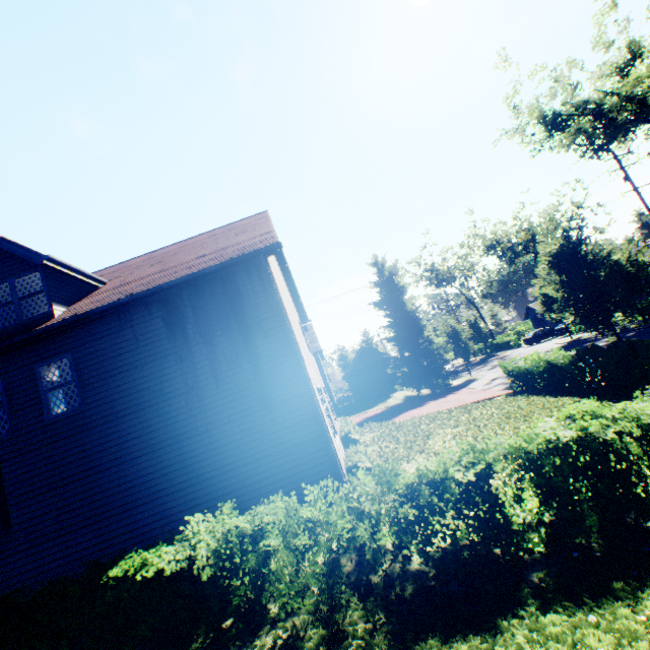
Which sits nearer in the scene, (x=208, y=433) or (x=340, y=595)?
(x=340, y=595)

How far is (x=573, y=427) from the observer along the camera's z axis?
480 cm

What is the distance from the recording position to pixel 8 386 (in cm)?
910

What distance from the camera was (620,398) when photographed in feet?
36.7

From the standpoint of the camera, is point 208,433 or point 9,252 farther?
point 9,252

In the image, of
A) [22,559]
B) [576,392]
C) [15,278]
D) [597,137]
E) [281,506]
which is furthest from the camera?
[597,137]

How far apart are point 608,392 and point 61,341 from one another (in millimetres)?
18926

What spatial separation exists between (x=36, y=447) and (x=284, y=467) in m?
6.77

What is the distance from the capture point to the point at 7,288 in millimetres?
10641

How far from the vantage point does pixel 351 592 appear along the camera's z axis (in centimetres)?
439

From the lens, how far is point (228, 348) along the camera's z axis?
911 centimetres

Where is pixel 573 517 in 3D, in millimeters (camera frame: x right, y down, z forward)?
(3471, 2690, 4543)

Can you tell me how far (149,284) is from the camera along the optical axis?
9.64m

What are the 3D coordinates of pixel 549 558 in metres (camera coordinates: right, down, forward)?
(2.99, 3.10, 4.32)

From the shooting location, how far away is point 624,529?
14.7 feet

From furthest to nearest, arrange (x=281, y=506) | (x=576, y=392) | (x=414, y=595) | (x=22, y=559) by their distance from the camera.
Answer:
(x=576, y=392) → (x=22, y=559) → (x=281, y=506) → (x=414, y=595)

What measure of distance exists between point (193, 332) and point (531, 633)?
28.9 feet

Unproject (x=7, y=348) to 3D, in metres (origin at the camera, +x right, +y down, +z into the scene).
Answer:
(-8.92, 0.67, 9.13)

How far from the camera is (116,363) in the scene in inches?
360

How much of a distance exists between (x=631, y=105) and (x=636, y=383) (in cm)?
2518

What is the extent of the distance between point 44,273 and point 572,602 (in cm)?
1372

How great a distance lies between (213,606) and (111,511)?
582 cm

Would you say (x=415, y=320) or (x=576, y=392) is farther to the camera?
(x=415, y=320)
